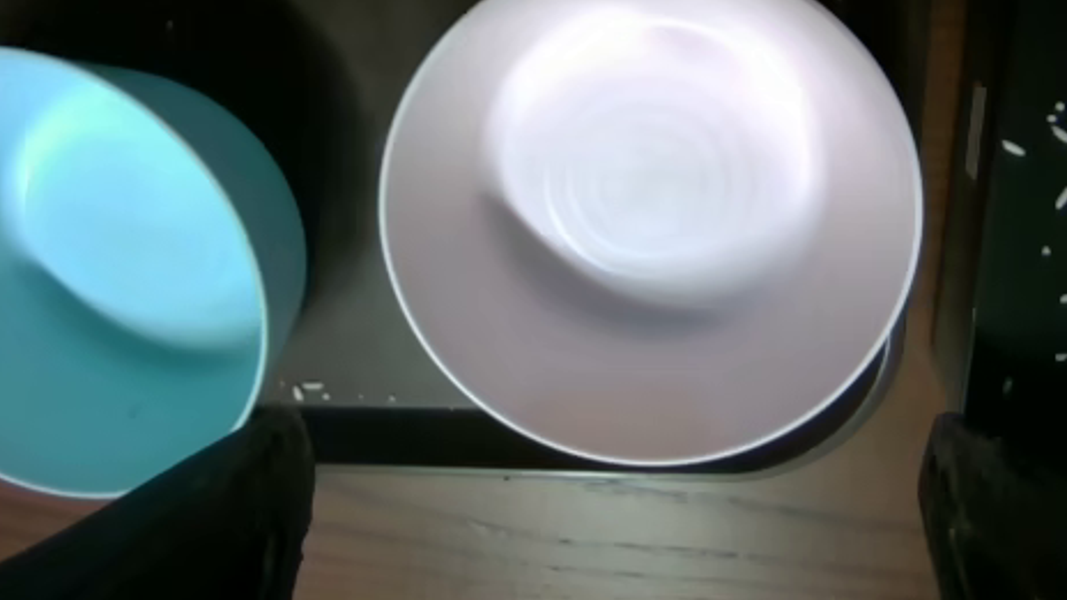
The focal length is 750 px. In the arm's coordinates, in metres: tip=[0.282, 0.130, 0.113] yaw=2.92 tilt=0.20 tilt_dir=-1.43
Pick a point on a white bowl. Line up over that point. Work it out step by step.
White bowl: at (651, 175)
Where the gripper would land: (640, 225)
Offset right in the image ≈ 0.003 m
Offset up in the image ≈ 0.015 m
Image right, in the arm's axes = (cos(yaw), sin(yaw)) = (cos(2.92), sin(2.92)) = (-0.976, 0.220)
Image up, in the arm's axes = (-sin(yaw), cos(yaw)) = (-0.220, -0.976)
Move = offset right × image right + offset up × image up = 0.003 × (-0.976, 0.220) + 0.015 × (-0.220, -0.976) = (-0.006, -0.014) m
New position = tip + move = (0.282, 0.130) + (-0.006, -0.014) = (0.276, 0.116) m
Length of the move = √((-0.006)² + (-0.014)²) = 0.015 m
Lined up before the move (within 0.02 m)? 0.015 < 0.02, so yes
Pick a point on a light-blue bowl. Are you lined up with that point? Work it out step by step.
Light-blue bowl: at (95, 251)
Where the gripper would land: (640, 225)
Offset right in the image ≈ -0.168 m
Offset up in the image ≈ -0.013 m
Image right, in the arm's axes = (cos(yaw), sin(yaw)) = (cos(2.92), sin(2.92)) = (-0.976, 0.220)
Image up, in the arm's axes = (-sin(yaw), cos(yaw)) = (-0.220, -0.976)
Move = offset right × image right + offset up × image up = -0.168 × (-0.976, 0.220) + (-0.013) × (-0.220, -0.976) = (0.167, -0.024) m
New position = tip + move = (0.282, 0.130) + (0.167, -0.024) = (0.449, 0.106) m
Length of the move = √(0.167² + (-0.024)²) = 0.169 m
Lined up (within 0.02 m)? 0.169 ≥ 0.02, so no
